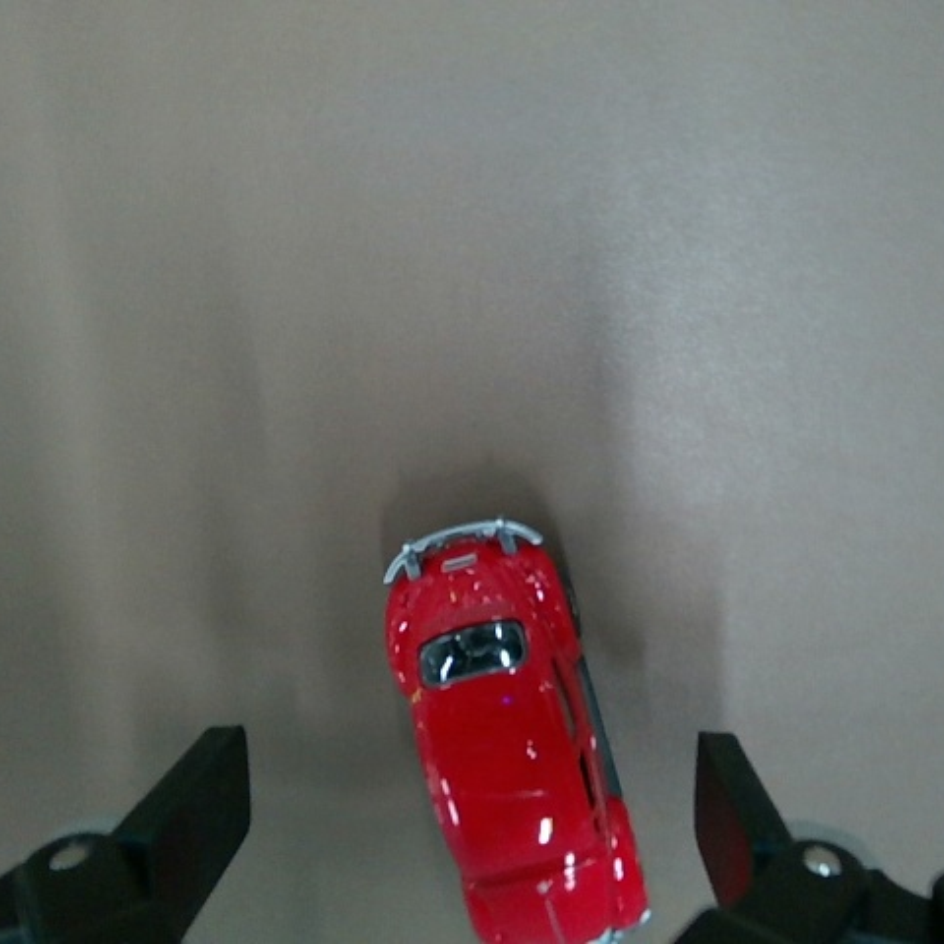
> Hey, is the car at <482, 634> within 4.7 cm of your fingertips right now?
yes
